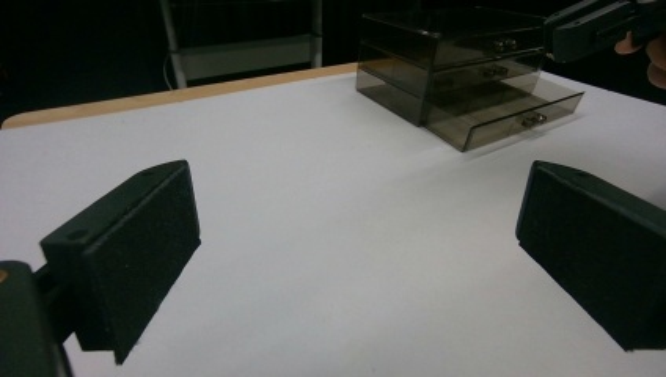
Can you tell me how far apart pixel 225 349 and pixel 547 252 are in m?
0.163

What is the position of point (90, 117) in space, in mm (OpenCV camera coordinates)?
(-288, -85, 402)

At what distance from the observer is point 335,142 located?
373mm

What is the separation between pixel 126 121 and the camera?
0.396 m

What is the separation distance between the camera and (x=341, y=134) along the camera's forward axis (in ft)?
1.280

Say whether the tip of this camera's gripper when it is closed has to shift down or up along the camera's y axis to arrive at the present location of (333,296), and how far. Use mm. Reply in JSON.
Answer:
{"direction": "down", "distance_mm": 61}

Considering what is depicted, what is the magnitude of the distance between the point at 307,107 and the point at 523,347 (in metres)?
0.354

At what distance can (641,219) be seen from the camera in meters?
0.062

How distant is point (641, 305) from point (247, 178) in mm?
284

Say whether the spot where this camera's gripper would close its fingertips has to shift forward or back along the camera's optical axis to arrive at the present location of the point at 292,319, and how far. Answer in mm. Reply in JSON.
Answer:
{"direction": "forward", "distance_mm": 85}

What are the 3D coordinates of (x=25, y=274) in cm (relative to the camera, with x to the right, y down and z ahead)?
(-5.0, 1.4, 5.6)

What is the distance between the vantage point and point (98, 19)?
1.566m

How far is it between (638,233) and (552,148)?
0.380m

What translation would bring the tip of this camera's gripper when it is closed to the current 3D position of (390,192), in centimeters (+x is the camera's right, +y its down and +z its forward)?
(4.2, -0.3, 19.0)

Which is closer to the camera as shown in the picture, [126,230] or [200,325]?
[126,230]

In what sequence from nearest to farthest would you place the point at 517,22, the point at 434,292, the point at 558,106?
the point at 434,292 → the point at 558,106 → the point at 517,22

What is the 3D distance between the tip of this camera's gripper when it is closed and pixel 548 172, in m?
0.053

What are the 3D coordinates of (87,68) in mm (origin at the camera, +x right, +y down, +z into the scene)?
(-1181, -578, 1630)

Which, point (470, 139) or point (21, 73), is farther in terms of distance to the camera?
point (21, 73)

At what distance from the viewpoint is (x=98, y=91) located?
1.693 metres

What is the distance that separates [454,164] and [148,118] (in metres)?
0.355

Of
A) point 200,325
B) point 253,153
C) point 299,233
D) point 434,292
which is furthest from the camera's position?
point 253,153

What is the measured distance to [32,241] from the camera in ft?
0.781

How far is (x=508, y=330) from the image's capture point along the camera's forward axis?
19.6 centimetres

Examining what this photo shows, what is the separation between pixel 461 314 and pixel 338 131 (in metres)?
0.250

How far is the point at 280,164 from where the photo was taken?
333 millimetres

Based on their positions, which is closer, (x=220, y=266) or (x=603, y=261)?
(x=603, y=261)
